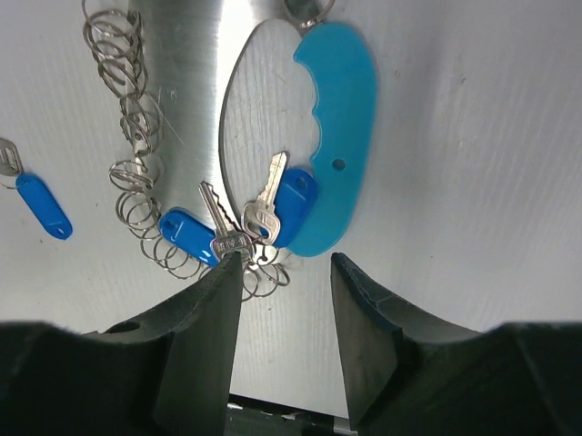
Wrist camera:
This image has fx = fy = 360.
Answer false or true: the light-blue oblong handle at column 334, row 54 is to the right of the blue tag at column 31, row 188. true
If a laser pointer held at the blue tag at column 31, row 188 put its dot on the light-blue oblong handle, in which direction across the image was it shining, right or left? right
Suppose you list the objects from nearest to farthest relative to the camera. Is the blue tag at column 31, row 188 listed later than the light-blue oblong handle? yes
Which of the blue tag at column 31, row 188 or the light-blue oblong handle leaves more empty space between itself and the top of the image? the blue tag
